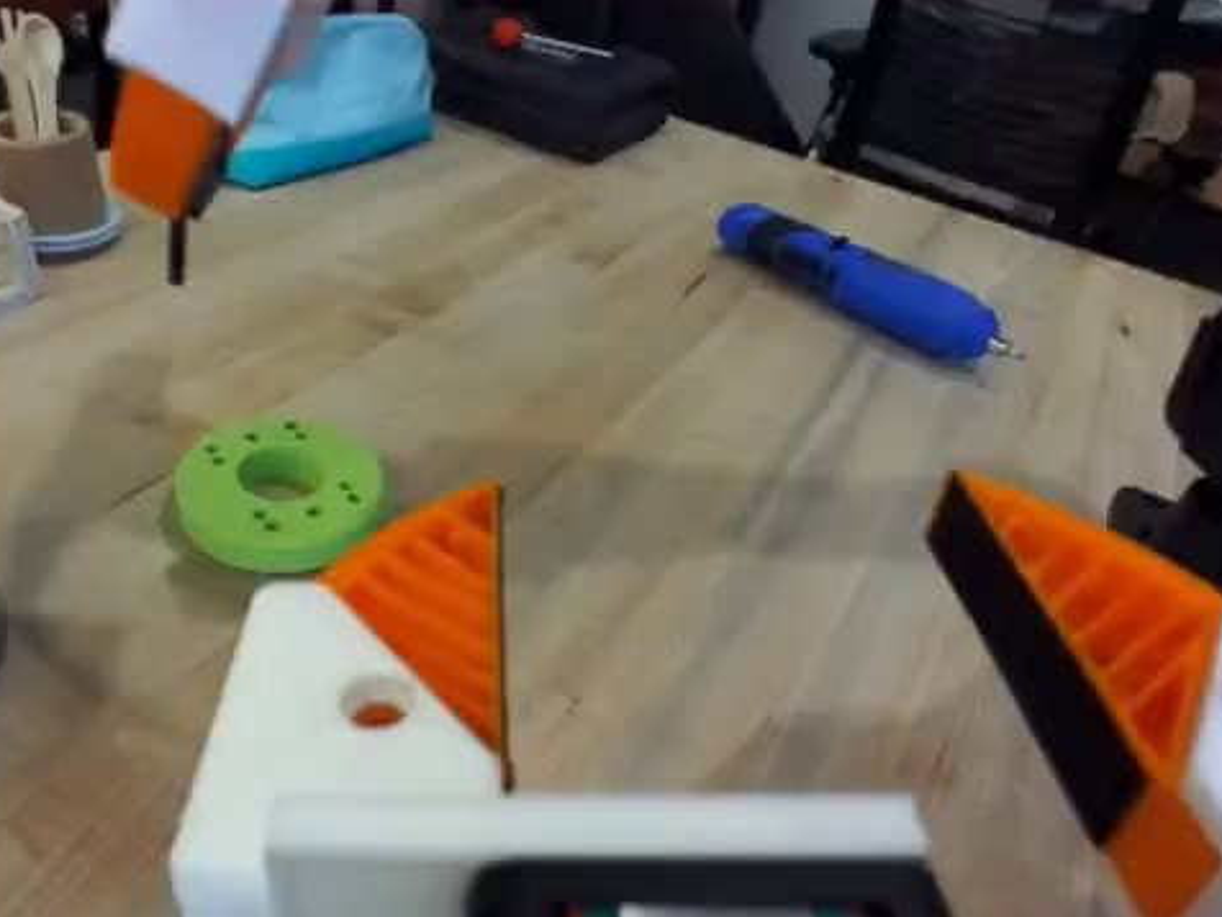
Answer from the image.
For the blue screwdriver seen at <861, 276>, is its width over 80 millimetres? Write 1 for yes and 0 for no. 0
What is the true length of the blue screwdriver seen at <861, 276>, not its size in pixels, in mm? 212 millimetres
